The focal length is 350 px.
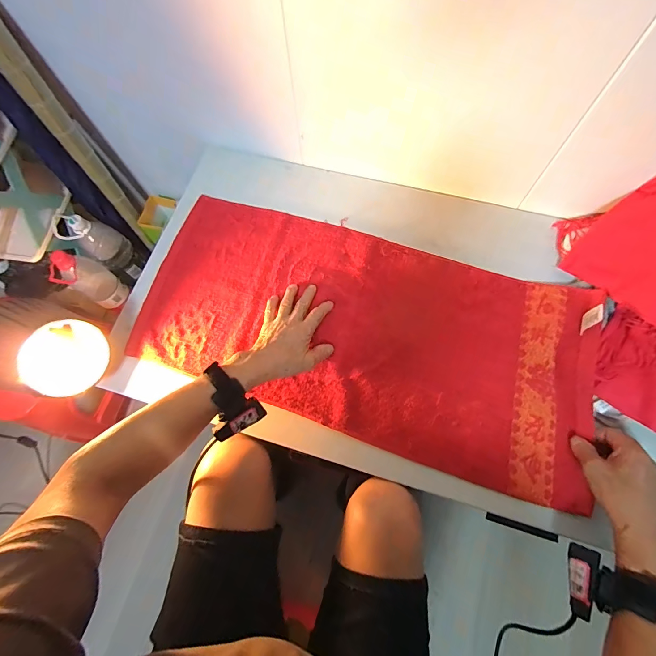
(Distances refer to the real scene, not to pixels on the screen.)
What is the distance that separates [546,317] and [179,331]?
56.2cm

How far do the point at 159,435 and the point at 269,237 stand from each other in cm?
36.2

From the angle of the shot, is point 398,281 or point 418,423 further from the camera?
point 398,281

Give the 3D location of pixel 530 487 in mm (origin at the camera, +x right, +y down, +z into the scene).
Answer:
(270, 213, 461)

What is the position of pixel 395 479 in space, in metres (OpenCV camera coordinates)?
(0.098, 0.222, 0.505)

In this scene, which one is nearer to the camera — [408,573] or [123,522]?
[408,573]

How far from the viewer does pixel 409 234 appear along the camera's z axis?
23.57 inches

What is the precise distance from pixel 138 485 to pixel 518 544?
33.38 inches

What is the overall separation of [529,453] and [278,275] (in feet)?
1.50

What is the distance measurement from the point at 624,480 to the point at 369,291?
0.39 m

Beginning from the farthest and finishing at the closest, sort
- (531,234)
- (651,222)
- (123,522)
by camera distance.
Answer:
(123,522) > (531,234) > (651,222)

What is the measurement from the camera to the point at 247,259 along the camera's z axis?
58.2cm

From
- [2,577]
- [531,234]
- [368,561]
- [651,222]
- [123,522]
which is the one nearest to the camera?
[2,577]

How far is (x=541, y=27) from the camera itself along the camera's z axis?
42.2 cm

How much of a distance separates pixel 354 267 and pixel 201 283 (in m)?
0.25

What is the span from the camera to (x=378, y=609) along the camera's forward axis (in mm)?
430

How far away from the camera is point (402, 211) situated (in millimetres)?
605

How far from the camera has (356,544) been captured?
42.5 centimetres

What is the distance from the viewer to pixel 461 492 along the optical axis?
49.1cm

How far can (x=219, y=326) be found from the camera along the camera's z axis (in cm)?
54.7

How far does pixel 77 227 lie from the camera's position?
759 millimetres

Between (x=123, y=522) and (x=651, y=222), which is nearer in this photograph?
(x=651, y=222)

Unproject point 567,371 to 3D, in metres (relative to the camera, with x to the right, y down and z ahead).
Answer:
(0.345, 0.063, 0.500)
